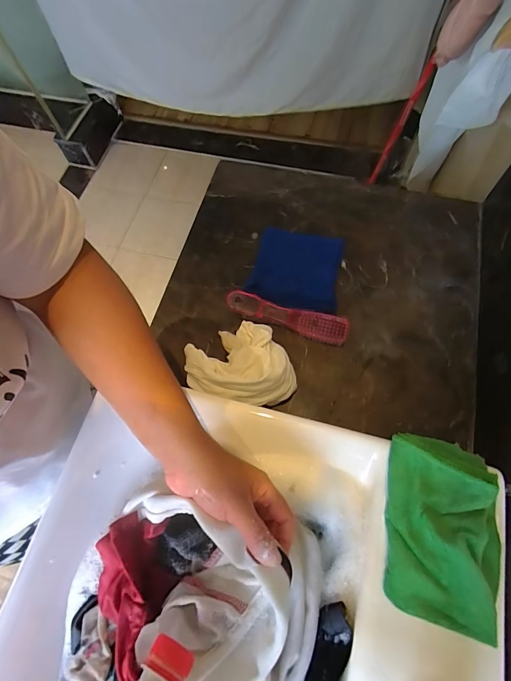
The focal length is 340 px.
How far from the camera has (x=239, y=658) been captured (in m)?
0.26

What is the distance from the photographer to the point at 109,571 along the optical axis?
0.32 metres

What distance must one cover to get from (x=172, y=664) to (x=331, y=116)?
1534mm

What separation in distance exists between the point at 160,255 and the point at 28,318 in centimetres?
111.3

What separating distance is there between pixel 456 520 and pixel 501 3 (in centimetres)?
91.5

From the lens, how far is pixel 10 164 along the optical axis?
232 millimetres

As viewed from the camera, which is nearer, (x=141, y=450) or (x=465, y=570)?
(x=465, y=570)

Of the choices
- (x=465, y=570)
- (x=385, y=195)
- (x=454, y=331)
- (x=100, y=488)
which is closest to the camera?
(x=465, y=570)

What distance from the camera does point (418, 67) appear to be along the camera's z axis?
1.15m

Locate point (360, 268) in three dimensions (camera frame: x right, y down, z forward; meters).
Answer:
(0.174, -0.120, 0.569)

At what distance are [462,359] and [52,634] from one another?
578 millimetres

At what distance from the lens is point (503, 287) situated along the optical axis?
1.624 feet

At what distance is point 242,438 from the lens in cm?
37.1

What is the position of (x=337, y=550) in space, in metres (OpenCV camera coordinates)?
(0.081, 0.207, 0.336)

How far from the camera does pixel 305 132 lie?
56.74 inches

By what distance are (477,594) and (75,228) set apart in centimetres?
44.0

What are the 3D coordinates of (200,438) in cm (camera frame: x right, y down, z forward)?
(-4.6, 8.3, 29.1)

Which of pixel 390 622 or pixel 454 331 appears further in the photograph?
pixel 454 331

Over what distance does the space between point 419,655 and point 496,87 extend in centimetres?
79.8

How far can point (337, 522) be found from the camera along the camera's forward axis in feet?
1.12

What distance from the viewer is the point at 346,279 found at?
570mm

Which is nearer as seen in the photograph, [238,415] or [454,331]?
[238,415]

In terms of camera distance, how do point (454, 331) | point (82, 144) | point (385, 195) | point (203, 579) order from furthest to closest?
point (82, 144) → point (385, 195) → point (454, 331) → point (203, 579)
